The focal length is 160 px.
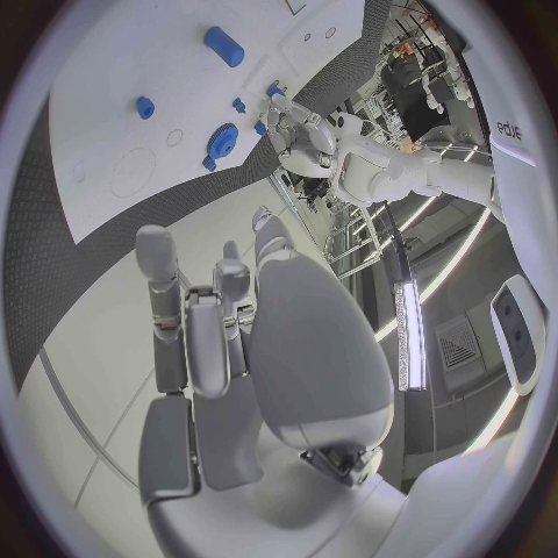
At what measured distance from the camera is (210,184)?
37.2cm

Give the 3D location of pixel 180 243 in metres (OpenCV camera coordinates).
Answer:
(-0.641, -0.198, 0.964)

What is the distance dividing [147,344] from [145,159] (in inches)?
46.65

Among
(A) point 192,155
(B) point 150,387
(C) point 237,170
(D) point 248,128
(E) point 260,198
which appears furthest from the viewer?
(E) point 260,198

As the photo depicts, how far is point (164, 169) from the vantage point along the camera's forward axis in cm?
18.1

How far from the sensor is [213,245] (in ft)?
3.680

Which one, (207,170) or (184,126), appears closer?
(184,126)

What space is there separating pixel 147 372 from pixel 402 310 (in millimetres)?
1578

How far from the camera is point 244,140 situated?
0.298 m

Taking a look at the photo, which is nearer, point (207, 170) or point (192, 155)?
point (192, 155)

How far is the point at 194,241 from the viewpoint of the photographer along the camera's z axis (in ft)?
3.392

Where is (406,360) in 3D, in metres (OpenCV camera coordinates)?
(0.535, 0.264, 0.468)

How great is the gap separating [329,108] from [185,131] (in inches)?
22.68

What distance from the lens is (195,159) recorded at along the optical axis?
229 mm

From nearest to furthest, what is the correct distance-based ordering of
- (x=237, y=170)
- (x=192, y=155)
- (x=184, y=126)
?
(x=184, y=126), (x=192, y=155), (x=237, y=170)

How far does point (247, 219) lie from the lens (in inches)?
50.95

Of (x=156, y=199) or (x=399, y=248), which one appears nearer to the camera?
(x=156, y=199)

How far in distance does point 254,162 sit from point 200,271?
0.790 metres

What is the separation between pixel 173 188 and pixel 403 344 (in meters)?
0.847

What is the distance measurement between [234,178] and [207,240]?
0.728m

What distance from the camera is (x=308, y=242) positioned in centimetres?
132.2

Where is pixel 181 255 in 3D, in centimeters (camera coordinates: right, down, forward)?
(-62.9, -13.3, 96.7)

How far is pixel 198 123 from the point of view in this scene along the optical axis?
0.163 meters
